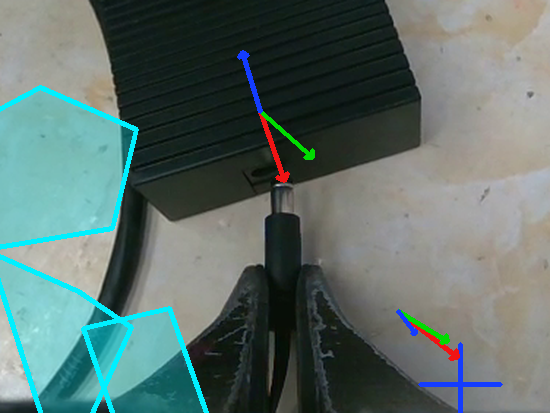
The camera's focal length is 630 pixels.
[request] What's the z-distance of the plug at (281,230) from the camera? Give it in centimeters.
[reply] around 14.5 cm
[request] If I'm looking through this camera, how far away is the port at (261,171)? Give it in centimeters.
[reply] around 14.8 cm
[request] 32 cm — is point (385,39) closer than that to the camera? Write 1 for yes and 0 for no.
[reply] 1
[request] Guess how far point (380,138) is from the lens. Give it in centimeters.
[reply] around 14.6 cm
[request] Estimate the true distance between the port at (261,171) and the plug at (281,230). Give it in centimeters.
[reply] around 1.5 cm
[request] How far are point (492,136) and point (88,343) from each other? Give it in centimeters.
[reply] around 11.1 cm
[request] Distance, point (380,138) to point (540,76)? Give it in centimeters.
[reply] around 4.8 cm
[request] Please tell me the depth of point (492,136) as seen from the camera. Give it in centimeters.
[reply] around 15.5 cm
